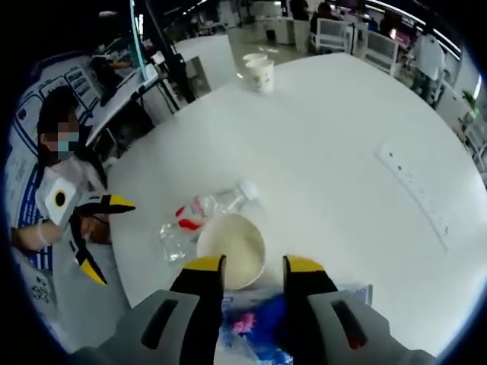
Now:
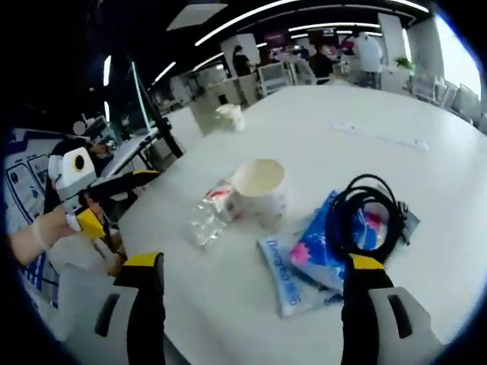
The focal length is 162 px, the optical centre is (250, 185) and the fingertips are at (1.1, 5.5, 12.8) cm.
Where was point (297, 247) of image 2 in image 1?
[247, 314]
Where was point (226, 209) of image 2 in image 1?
[193, 242]
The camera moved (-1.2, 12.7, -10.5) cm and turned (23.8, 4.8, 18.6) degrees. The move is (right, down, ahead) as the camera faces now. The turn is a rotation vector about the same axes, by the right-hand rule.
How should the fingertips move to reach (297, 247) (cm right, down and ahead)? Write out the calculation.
Same point in image 1: (247, 314)
Lens distortion: too large to triangulate
Estimated depth ~ 18.0 cm
Right of the camera ~ 5.7 cm
Down from the camera ~ 7.5 cm
Offset = (right, down, depth) - fingertips = (5.7, 7.5, 18.0) - (1.1, 5.5, 12.8) = (4.6, 2.0, 5.2) cm
Is that point where the fingertips would close? no
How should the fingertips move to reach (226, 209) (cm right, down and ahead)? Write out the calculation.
Same point in image 1: (193, 242)
Lens distortion: small
Corrected for the turn = (193, 242) rotated by (-23.8, -4.8, -18.6) degrees = (198, 367)
Parallax in y = 367 - 209 = 158 px
Pixels from centre = 367 - 185 = 182 px
Depth = (focal length * move down - pixels from centre * move ahead) / parallax = (162 * 12.7 - 182 * (-10.5)) / 158 = (2057.4 - (-1911)) / 158 = 3968.4 / 158 = 25.1 cm
Right of the camera ~ -3.9 cm
Down from the camera ~ 3.8 cm
Offset = (right, down, depth) - fingertips = (-3.9, 3.8, 25.1) - (1.1, 5.5, 12.8) = (-5.0, -1.7, 12.3) cm
Is that point where the fingertips would close? no
